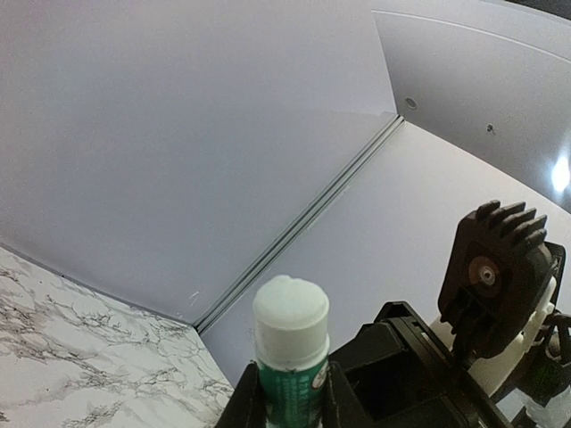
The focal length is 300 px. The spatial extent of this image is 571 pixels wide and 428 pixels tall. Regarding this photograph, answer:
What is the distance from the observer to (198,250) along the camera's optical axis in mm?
719

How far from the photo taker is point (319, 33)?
23.65 inches

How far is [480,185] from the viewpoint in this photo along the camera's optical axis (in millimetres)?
727

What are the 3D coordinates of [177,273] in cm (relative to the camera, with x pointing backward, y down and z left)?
(-70.6, 13.2, 28.4)

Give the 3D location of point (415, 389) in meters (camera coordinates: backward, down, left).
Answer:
(-0.116, 0.078, -0.057)

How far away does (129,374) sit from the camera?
428mm

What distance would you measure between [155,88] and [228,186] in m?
0.286

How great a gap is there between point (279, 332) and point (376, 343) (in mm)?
85

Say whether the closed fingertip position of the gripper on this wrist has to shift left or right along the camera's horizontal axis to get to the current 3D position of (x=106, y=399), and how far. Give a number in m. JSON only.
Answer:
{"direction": "left", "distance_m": 0.274}

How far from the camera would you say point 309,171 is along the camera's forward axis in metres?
0.830

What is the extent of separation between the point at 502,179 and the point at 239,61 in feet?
2.451

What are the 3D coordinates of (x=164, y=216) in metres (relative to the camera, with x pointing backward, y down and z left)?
(-0.607, -0.008, 0.271)

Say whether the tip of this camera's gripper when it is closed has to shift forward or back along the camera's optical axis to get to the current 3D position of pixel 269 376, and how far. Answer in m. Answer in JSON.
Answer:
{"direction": "back", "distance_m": 0.025}

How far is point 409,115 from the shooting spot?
95.25 inches

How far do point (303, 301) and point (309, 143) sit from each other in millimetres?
741

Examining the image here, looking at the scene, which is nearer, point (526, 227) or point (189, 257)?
point (526, 227)

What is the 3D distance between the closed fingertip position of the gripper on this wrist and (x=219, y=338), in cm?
82.1

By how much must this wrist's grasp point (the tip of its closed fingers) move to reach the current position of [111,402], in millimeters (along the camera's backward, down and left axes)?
(-243, 218, 268)

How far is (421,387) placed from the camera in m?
0.113

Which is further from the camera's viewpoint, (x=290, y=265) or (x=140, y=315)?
(x=290, y=265)

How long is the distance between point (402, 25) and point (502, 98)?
85.6 cm

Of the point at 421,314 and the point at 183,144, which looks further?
the point at 421,314

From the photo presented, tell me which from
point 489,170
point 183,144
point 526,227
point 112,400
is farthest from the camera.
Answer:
point 489,170

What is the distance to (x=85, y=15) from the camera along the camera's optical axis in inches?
12.30

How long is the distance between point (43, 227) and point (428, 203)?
2.988 feet

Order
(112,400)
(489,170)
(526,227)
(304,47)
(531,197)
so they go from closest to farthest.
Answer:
(526,227)
(112,400)
(304,47)
(531,197)
(489,170)

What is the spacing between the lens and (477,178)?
0.741 metres
